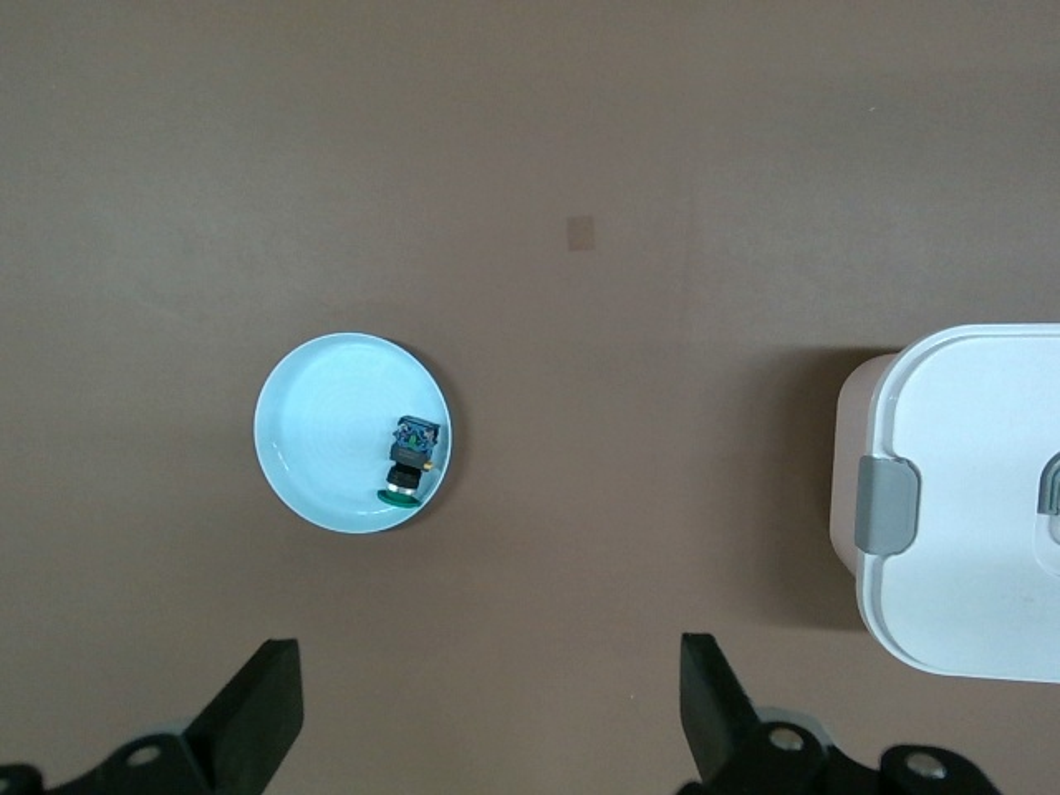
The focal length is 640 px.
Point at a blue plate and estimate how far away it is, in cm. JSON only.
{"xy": [333, 401], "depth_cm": 60.1}
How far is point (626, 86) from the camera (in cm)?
55.3
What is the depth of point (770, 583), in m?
0.585
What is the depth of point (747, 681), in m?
0.595
